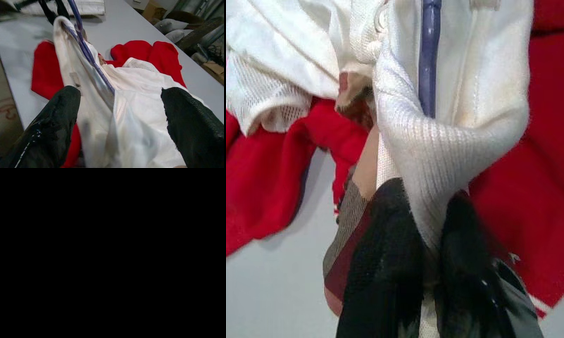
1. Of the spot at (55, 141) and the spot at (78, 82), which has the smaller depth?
the spot at (55, 141)
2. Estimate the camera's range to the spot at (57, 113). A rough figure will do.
3 in
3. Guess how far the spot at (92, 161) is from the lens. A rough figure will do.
7 in
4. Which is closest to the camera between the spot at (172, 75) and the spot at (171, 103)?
the spot at (171, 103)
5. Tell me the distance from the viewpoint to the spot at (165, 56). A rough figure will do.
20 in
